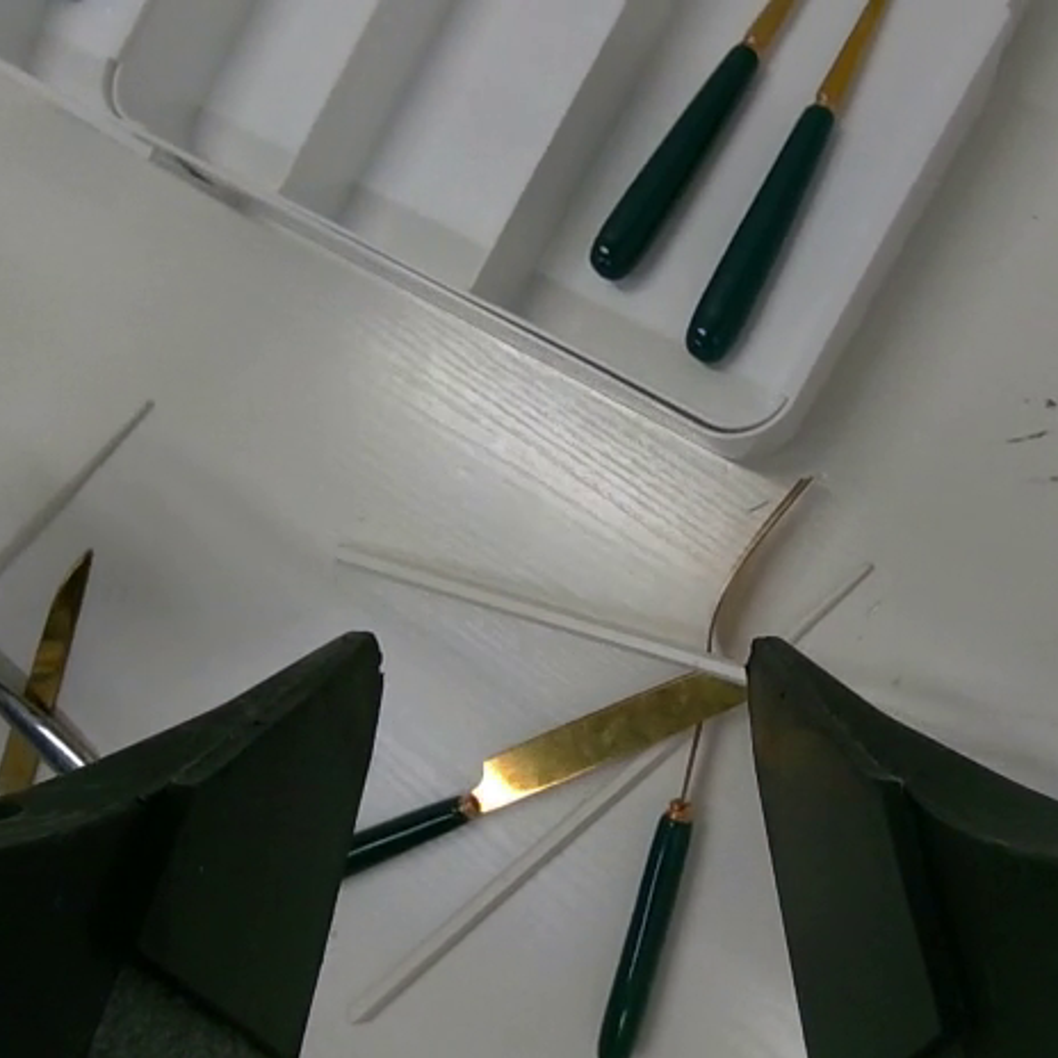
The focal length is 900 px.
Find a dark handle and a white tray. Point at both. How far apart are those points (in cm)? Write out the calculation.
Dark handle: at (637, 217), depth ≈ 27.8 cm
White tray: at (450, 142), depth ≈ 31.5 cm
Gap across the image ≈ 7.6 cm
Depth gap = 31.5 − 27.8 = 3.7 cm
Straight-line distance = √(gap across the image² + depth gap²) = √(7.6² + 3.7²) = 8.5 cm
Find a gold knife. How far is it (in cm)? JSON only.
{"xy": [669, 707], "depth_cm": 27.9}
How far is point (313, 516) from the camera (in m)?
0.33
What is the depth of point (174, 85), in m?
0.33
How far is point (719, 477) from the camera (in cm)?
28.6
